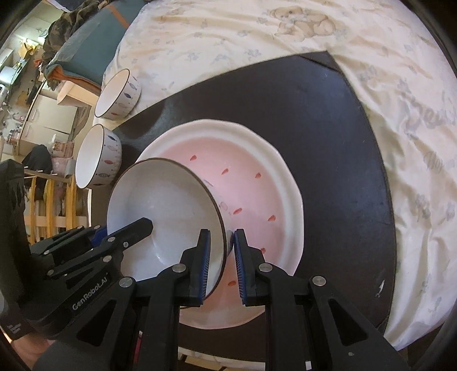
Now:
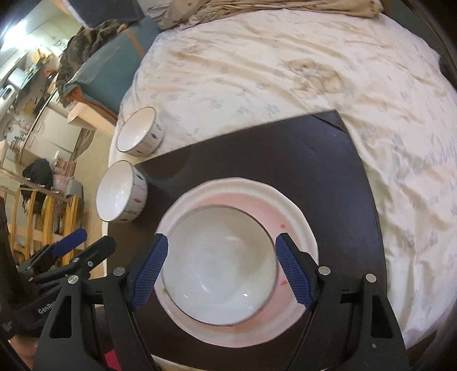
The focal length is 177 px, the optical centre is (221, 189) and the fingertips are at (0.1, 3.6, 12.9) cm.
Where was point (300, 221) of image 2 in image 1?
[282, 174]
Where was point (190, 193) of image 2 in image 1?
[154, 143]
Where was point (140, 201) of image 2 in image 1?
[112, 162]
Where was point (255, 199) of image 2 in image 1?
[229, 144]
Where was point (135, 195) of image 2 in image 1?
[106, 157]
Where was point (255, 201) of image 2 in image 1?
[229, 147]
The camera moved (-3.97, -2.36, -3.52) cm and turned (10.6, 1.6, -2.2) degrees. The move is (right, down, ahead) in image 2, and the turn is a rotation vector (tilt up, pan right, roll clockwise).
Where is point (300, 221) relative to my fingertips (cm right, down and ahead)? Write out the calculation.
In image 1: (282, 174)
Lens distortion: too large to triangulate
Depth by eye ≈ 16.3 cm
Right of the camera ≈ 7.9 cm
Down from the camera ≈ 3.2 cm
From the fingertips = (right, down, depth) - fingertips = (7.9, 3.2, 16.3) - (0.1, 3.6, 12.9) = (7.8, -0.4, 3.4) cm
Between the fingers? no
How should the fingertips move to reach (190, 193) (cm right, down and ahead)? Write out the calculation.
In image 1: (154, 143)
Lens distortion: too large to triangulate
Depth by eye ≈ 21.9 cm
Right of the camera = (x - centre x) · depth / focal length = (190 - 221) · 21.9 / 177 = -3.8 cm
Down from the camera = (y - centre y) · depth / focal length = (193 - 189) · 21.9 / 177 = 0.5 cm
From the fingertips = (right, down, depth) - fingertips = (-3.8, 0.5, 21.9) - (0.1, 3.6, 12.9) = (-3.9, -3.1, 9.0) cm
Between the fingers? no
